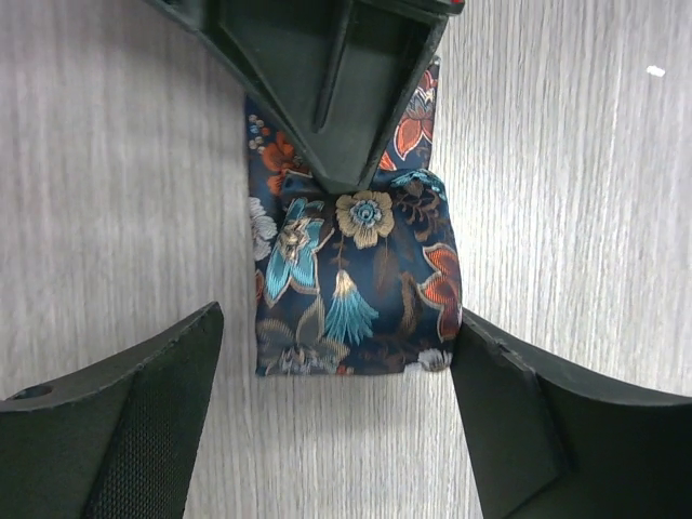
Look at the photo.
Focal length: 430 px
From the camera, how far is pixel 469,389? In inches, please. 4.8
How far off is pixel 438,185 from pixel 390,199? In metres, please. 0.018
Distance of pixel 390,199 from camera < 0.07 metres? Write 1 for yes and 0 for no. 0
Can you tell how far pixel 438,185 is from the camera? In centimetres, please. 14.8
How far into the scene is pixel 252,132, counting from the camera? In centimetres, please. 16.8
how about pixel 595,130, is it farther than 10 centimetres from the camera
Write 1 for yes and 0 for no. 1
